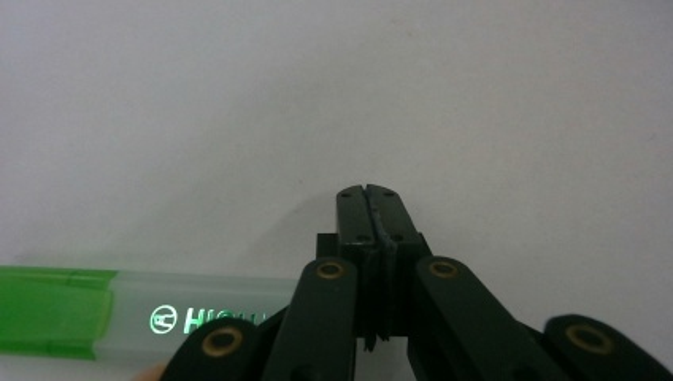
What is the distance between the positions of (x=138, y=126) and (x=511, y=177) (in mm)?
161

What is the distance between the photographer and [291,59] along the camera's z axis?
0.538 ft

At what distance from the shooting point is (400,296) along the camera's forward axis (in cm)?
7.8

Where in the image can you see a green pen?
[96,310]

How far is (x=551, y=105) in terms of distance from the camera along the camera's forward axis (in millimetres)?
156

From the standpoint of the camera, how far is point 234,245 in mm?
131

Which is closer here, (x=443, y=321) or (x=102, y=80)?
(x=443, y=321)

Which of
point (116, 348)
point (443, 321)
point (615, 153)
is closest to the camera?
point (443, 321)

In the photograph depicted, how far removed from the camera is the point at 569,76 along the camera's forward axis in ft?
0.533

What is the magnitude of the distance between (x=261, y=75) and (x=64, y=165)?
9.2 centimetres

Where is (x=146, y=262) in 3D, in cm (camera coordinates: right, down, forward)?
(-7.2, 2.7, 12.9)

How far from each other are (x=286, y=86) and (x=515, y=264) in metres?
0.122

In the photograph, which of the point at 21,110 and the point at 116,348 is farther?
the point at 21,110

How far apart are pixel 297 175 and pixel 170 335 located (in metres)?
0.072

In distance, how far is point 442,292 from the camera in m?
0.064

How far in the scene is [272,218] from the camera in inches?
5.33

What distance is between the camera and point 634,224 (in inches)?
5.33

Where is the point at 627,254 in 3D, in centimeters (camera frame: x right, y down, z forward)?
(11.2, 2.5, 13.1)
